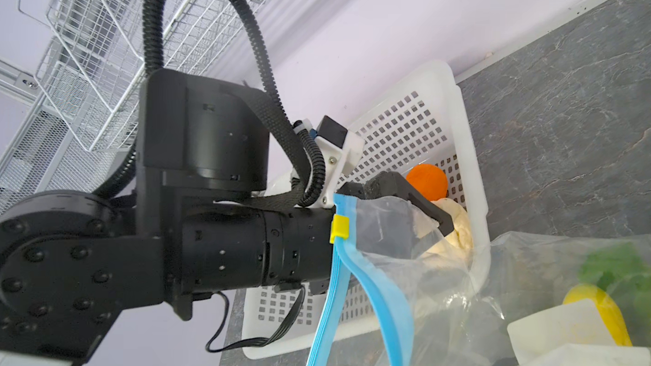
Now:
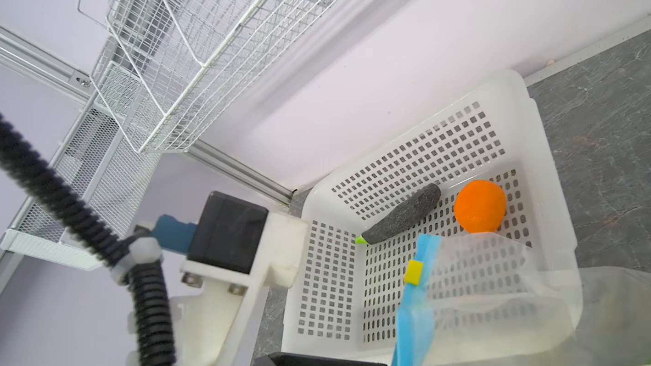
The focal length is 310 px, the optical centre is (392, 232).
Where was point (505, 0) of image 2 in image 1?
out of view
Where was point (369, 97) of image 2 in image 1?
[324, 92]
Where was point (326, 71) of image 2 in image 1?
[279, 68]
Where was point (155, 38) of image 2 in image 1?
[102, 38]
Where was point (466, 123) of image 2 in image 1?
[408, 112]
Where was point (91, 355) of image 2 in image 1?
hidden
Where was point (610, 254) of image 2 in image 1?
[533, 224]
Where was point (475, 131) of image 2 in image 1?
[417, 119]
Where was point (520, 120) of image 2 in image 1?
[447, 105]
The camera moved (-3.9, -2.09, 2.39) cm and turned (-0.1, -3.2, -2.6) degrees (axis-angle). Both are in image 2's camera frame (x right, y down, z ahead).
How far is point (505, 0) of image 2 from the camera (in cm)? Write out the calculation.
Match in image 1: out of view, so can't triangulate
Estimated depth ≈ 37.2 cm
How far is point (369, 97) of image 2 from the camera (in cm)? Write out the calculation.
Match in image 1: (324, 92)
Lens distortion: small, but non-square pixels can throw off triangulation
Estimated depth ≈ 52.3 cm
